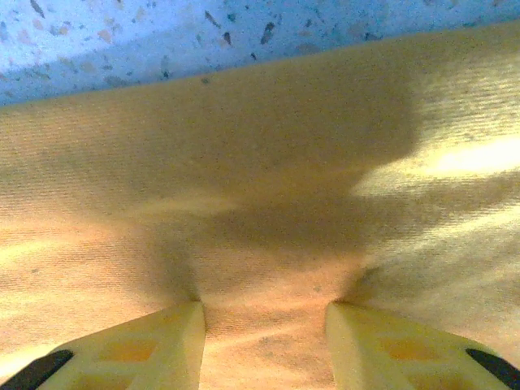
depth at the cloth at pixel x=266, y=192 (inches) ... 3
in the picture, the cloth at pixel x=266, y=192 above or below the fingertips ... above
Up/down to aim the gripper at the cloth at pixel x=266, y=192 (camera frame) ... up
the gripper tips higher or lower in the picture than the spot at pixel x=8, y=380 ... higher
